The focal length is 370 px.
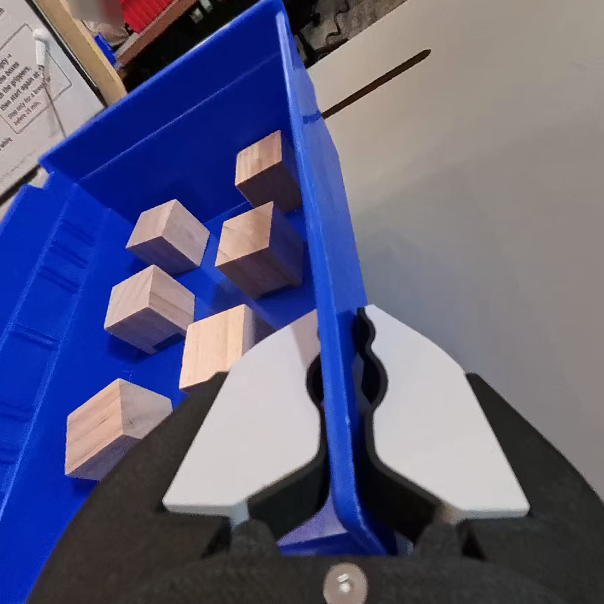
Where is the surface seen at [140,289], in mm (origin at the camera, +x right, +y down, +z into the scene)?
(-101, -6, 258)

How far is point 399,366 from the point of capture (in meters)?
0.10

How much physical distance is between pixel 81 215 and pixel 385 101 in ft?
1.00

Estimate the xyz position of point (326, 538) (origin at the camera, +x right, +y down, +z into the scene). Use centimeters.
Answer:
(0.8, 7.2, 10.7)

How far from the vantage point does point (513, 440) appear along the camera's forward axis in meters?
0.07

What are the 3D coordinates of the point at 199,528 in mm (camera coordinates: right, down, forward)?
(-16, 38, 61)

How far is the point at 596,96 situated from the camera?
23.8 cm

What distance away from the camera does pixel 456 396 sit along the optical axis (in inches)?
3.27

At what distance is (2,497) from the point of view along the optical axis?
203 mm

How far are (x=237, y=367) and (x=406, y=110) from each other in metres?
0.36

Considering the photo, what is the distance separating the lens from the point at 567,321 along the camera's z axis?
0.17 meters

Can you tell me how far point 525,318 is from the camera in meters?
0.19

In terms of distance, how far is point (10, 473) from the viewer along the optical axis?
209 mm

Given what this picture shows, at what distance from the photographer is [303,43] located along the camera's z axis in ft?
6.99

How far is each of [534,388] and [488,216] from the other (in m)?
0.12
